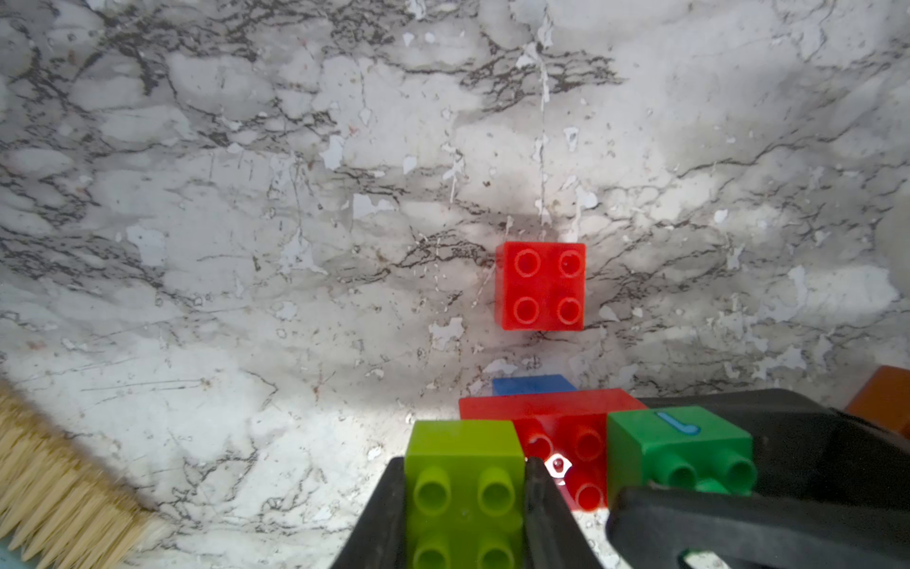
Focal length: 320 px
Query: Sweeping upward from the bottom border of the picture, would the green brick located at <678, 454> be reached after the square red brick located at <541, 285>? Return JSON.
Result: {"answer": "no"}
Query: Which sideways nudge to the lime brick located at <463, 491> is the risky one with the green brick located at <678, 454> nearby, right or left from the camera's view? Return JSON.
Result: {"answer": "right"}
Query: Copying the photo's arrangement of the green brick located at <678, 454> and the lime brick located at <463, 491> onto a shelf, which side would the lime brick located at <463, 491> occupy, right or left? Return JSON.
Result: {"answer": "left"}
Query: If the items were numbered upward starting from the bottom of the picture, which of the long red brick located at <550, 411> or the square red brick located at <541, 285> gets the smaller number? Return JSON.
Result: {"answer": "the long red brick"}
